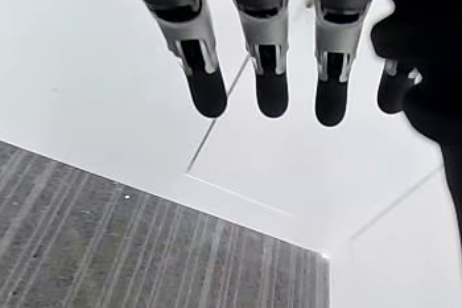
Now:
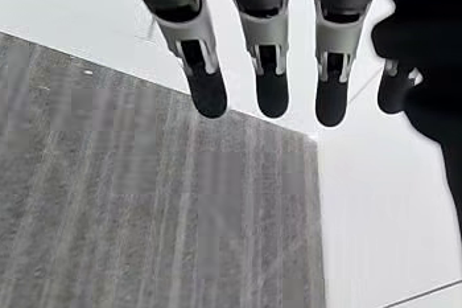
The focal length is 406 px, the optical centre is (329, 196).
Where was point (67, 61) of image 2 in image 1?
[111, 187]
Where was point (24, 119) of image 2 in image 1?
[63, 242]
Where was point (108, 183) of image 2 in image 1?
[129, 305]
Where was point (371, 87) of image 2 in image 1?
[383, 219]
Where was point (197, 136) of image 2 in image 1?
[217, 256]
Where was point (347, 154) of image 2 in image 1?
[358, 279]
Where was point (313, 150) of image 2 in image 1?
[325, 268]
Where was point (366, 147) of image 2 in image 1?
[377, 276]
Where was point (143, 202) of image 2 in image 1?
out of view
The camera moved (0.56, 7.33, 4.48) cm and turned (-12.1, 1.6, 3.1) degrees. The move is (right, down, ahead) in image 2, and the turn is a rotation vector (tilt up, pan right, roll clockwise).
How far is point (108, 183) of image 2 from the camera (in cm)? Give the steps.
Match in image 1: (129, 305)
Lens distortion: small
With the camera's turn undone = (129, 305) rotated by (12.1, -1.6, -3.1) degrees = (126, 228)
Disparity in y = 228 − 183 = 45 px
Pixels from centre = 228 − 196 = 32 px
Depth = (focal length × move down − pixels from centre × move ahead) / disparity = (406 × 7.33 − 32 × 4.48) / 45 = (2975.98 − 143.36) / 45 = 2832.62 / 45 = 62.9 cm
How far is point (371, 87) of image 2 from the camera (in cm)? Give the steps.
Match in image 1: (383, 219)
Lens distortion: small
With the camera's turn undone = (383, 219) rotated by (12.1, -1.6, -3.1) degrees = (371, 130)
Disparity in y = 130 − 87 = 43 px
Pixels from centre = 130 − 196 = -66 px
Depth = (focal length × move down − pixels from centre × move ahead) / disparity = (406 × 7.33 − (-66) × 4.48) / 43 = (2975.98 − (-295.68)) / 43 = 3271.66 / 43 = 76.1 cm
